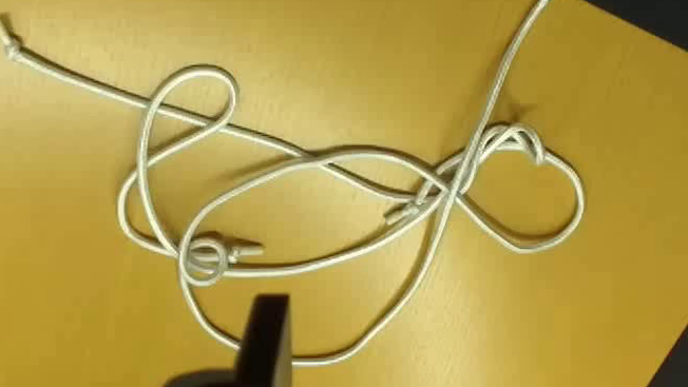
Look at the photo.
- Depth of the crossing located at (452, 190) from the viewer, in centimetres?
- Estimated at 59.6 cm.
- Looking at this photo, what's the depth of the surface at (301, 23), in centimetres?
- About 53.7 cm from the camera.
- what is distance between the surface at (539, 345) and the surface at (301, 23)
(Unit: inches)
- About 13.7 in apart.
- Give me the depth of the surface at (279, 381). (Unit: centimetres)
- Its depth is about 13.0 cm.
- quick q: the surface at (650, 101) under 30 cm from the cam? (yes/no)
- no
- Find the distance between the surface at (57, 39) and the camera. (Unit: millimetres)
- Maybe 516 mm.
